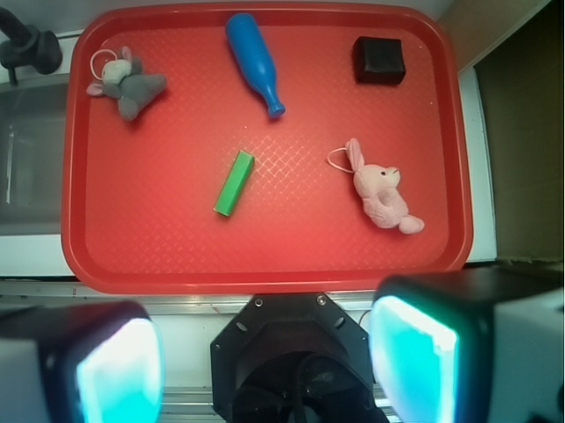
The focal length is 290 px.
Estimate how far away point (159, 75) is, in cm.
26.9
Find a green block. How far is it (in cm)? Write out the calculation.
Position in the image: (234, 182)
Opposite edges: (221, 214), (249, 153)
Apparent size = √((249 - 221)² + (214 - 153)²) = 67 px
Physical size ≈ 6.0 cm
Depth = focal length × physical size / apparent size = 290 × 6.0 / 67 = 26.0 cm
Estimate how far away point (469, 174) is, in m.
0.280
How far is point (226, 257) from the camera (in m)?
0.277
